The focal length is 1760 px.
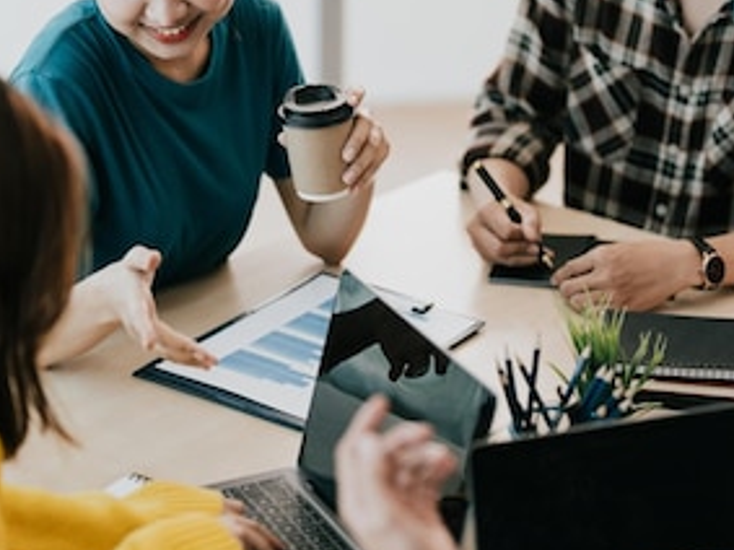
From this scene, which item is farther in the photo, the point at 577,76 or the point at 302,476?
the point at 577,76

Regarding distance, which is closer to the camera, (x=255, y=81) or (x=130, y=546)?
(x=130, y=546)

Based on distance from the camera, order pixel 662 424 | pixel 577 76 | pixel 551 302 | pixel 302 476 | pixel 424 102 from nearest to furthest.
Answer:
pixel 662 424 < pixel 302 476 < pixel 551 302 < pixel 577 76 < pixel 424 102

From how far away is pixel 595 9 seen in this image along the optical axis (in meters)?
2.28

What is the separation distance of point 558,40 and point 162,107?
610mm

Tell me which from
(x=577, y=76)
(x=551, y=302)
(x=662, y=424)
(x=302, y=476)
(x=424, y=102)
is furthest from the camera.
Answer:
(x=424, y=102)

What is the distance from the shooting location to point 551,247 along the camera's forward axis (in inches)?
81.2

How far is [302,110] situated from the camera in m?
1.81

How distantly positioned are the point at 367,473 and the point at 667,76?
1201 mm

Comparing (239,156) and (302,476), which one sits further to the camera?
(239,156)

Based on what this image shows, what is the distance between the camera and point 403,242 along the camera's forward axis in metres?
2.13

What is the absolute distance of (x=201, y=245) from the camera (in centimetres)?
203

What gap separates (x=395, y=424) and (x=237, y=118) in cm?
73

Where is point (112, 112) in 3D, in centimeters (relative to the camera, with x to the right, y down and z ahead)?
(-28, -18, 195)

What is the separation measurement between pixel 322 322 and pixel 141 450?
32 cm

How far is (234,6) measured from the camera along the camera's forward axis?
2.10 metres

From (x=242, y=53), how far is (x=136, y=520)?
78 centimetres

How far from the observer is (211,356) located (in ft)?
5.81

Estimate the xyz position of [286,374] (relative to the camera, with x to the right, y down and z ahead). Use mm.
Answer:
(-82, 101, 1787)

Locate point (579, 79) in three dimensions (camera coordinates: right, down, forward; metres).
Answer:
(0.28, -0.26, 2.33)

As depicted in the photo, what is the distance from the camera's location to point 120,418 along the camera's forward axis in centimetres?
171

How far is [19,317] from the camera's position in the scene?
127cm

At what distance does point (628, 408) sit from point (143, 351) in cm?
52
